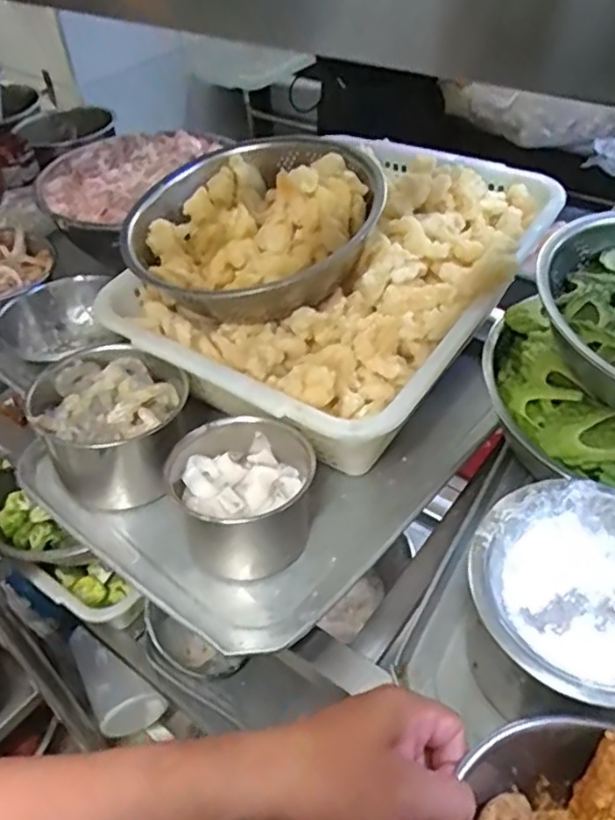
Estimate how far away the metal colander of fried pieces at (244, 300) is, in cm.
65.6
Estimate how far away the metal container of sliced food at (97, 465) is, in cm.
63.1
